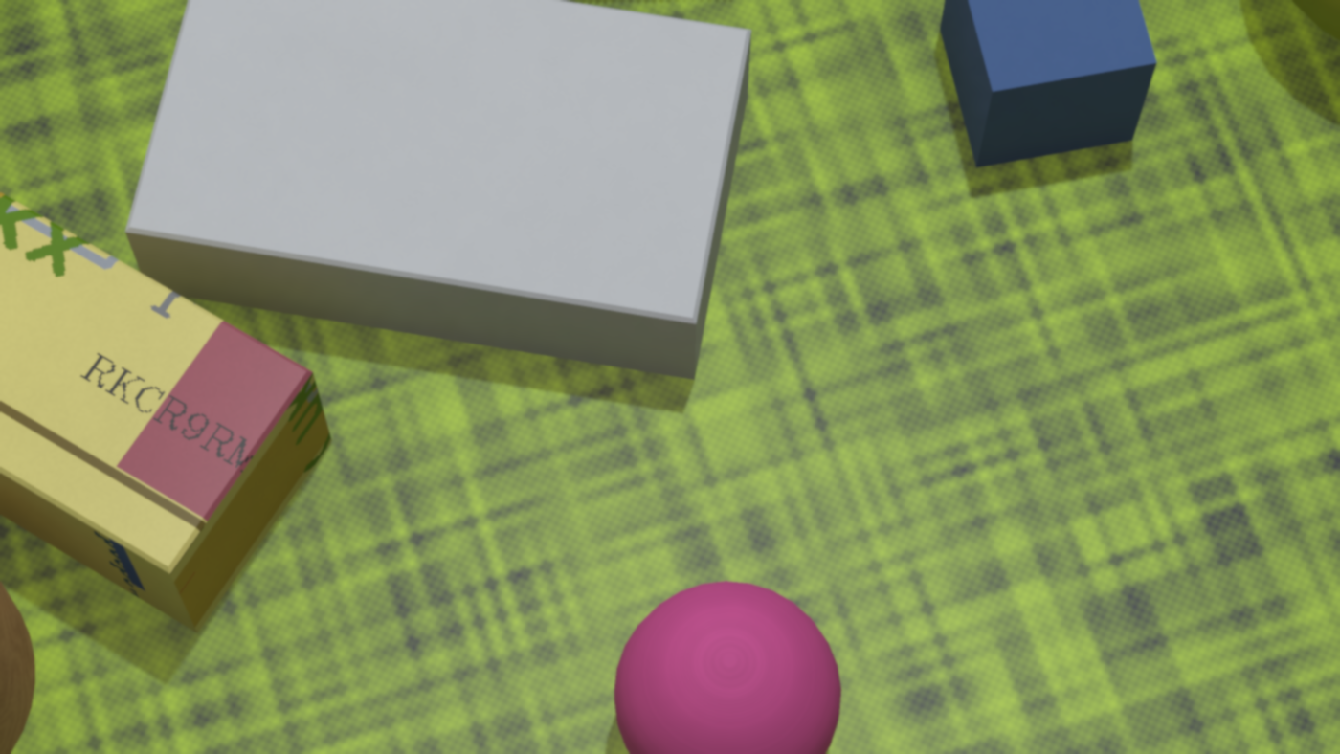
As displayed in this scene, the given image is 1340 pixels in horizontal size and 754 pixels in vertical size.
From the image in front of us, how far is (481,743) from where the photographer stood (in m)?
0.559

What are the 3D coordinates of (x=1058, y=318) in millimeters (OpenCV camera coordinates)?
(76, -12, 593)

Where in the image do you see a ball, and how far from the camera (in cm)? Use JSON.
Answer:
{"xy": [727, 676], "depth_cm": 52.2}

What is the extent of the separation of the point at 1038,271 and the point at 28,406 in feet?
0.650

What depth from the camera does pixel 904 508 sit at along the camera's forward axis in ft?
1.894

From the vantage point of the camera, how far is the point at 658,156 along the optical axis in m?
0.574

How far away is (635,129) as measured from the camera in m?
0.577

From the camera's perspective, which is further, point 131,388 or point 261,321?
point 261,321

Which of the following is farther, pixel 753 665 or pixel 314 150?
pixel 314 150

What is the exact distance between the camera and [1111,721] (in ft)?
1.841

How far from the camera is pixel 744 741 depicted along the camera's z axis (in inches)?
20.55

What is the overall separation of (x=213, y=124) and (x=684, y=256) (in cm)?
9.4

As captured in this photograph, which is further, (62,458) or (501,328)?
(501,328)

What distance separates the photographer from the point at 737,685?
521 millimetres

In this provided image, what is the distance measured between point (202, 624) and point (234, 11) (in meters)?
0.119

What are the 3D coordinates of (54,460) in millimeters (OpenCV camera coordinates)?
(-111, 15, 542)

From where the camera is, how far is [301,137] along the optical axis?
1.889ft

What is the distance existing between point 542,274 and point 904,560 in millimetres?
88
